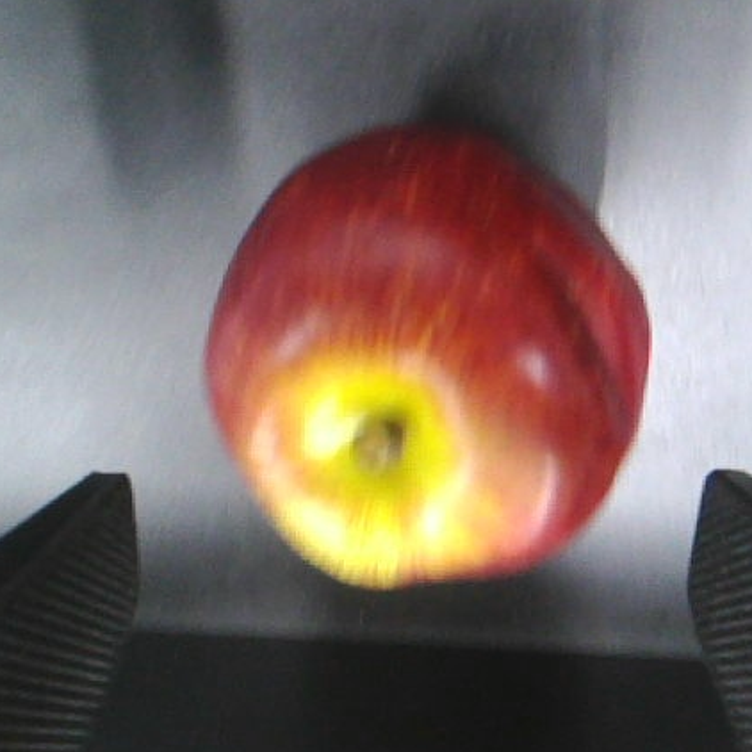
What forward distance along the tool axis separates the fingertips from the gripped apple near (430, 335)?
0.4 inches

